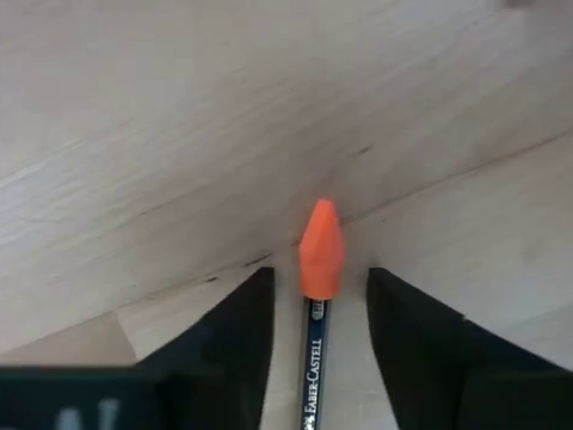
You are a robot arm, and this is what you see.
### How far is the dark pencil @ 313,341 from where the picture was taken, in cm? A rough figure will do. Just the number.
11

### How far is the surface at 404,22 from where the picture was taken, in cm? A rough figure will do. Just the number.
10

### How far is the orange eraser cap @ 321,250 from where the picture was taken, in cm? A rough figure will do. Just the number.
10

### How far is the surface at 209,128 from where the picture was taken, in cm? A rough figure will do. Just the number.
11

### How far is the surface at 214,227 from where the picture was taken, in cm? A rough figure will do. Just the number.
11

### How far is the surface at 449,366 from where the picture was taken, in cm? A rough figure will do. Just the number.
6

